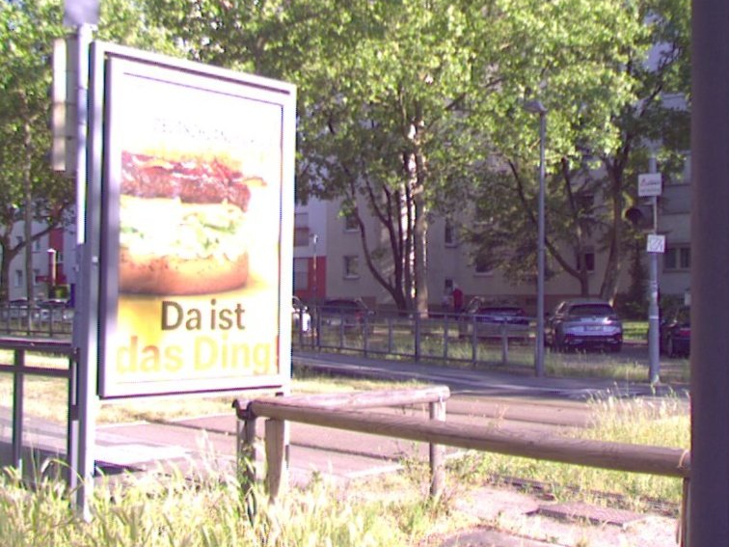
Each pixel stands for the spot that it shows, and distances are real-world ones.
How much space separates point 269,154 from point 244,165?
237mm

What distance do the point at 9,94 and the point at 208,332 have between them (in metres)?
25.7

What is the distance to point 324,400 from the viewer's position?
17.1ft

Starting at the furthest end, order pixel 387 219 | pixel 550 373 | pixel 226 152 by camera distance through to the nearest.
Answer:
pixel 387 219
pixel 550 373
pixel 226 152

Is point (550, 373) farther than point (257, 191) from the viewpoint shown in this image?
Yes

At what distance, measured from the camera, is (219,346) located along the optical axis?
591 centimetres

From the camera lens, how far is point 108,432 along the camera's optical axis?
9954 millimetres

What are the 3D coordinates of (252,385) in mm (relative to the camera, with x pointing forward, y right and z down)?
(6083, -700, 683)

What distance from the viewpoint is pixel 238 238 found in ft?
19.7

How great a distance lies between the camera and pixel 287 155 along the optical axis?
634 centimetres

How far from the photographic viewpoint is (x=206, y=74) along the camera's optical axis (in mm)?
5876

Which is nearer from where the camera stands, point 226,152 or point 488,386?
point 226,152

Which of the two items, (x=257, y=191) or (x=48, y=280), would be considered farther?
(x=48, y=280)

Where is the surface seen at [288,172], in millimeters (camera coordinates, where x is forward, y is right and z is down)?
(6302, -487, -636)

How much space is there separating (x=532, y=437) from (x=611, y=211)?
34.8 m

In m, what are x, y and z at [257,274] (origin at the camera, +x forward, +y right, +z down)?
(6.12, -0.67, 0.01)

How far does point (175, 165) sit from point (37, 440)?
457 centimetres

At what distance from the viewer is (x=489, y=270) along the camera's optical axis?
158 feet

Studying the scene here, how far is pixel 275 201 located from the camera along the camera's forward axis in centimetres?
625

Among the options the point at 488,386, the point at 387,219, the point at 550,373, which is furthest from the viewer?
the point at 387,219

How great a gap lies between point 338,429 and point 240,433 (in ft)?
3.33

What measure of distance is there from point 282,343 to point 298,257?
64 cm

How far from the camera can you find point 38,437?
949cm
